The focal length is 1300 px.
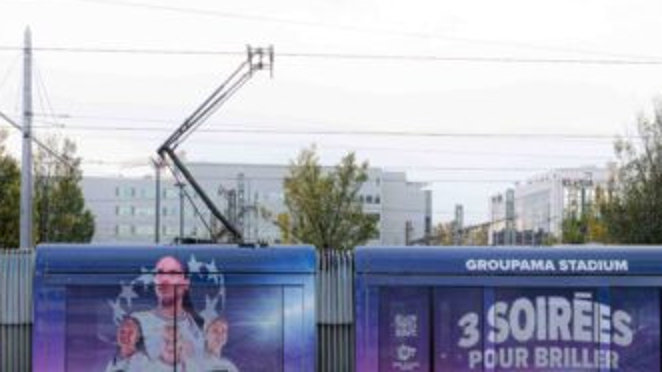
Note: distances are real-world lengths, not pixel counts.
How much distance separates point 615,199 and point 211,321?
24410mm

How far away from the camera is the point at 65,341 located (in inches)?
753

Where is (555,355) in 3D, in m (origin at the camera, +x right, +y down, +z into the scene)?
(3.33, 2.51, 19.13)

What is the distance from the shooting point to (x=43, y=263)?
19.4 m

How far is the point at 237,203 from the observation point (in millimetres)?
72044

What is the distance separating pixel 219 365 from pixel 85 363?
1916 mm

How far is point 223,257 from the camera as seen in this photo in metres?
19.4

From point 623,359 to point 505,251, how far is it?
7.85 ft

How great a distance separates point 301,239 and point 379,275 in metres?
31.9

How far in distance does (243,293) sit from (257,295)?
208 mm

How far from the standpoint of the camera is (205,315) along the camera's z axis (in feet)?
63.1

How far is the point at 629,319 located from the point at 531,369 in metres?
1.67

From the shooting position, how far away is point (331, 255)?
65.3 feet

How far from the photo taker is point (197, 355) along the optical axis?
19159 mm

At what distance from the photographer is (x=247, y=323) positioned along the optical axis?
1921cm

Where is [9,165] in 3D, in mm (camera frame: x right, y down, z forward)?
(-10549, -655, 44036)

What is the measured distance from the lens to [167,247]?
63.9ft

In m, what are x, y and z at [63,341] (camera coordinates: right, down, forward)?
(-3.86, 2.25, 19.11)
